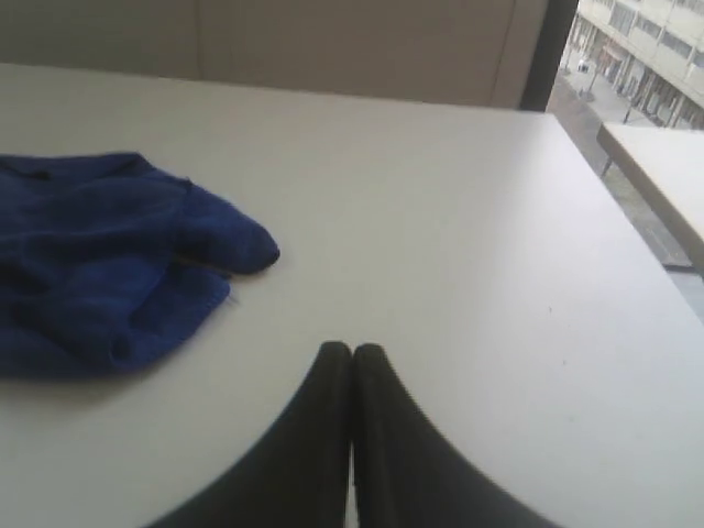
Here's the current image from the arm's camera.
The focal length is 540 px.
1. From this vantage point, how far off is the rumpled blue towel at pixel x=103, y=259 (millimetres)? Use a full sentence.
From where the picture was taken, the rumpled blue towel at pixel x=103, y=259 is about 377 mm away.
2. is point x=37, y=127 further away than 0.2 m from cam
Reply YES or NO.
YES
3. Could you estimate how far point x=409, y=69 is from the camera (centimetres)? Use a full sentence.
The estimated depth of point x=409, y=69 from the camera is 93 cm.
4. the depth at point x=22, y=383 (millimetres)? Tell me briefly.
Looking through the camera, point x=22, y=383 is about 300 mm away.
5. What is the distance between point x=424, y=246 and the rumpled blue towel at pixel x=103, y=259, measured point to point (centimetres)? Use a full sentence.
From point x=424, y=246 to the rumpled blue towel at pixel x=103, y=259 it is 24 cm.
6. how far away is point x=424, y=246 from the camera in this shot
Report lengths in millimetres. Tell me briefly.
Point x=424, y=246 has a depth from the camera of 441 mm.
